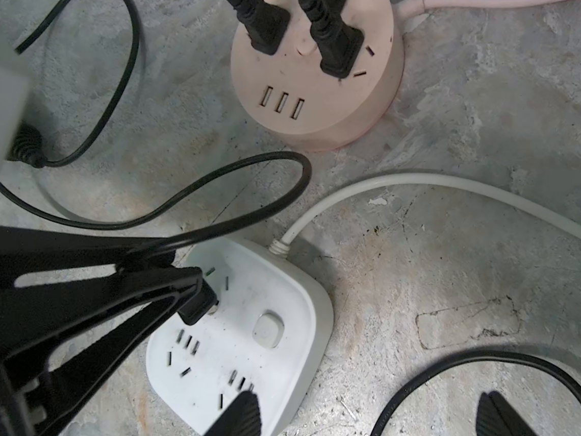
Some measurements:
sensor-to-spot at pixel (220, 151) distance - 27.0cm
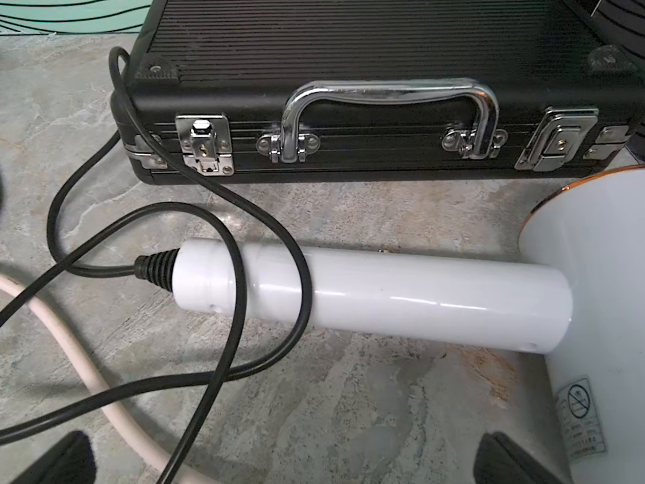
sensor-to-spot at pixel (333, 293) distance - 17.6cm
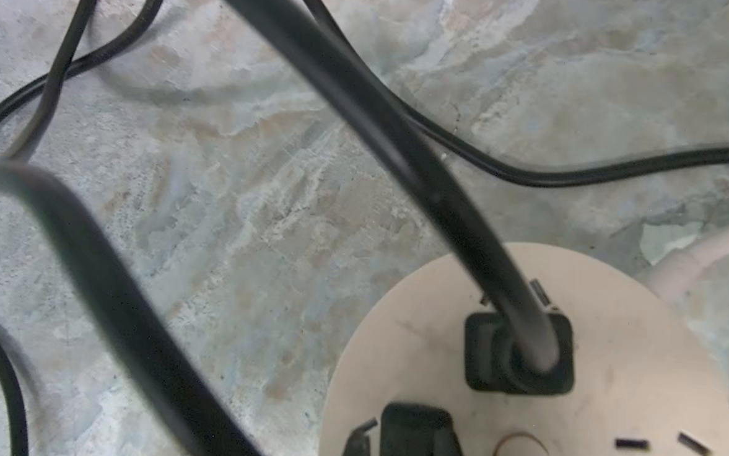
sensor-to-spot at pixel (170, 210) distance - 16.9cm
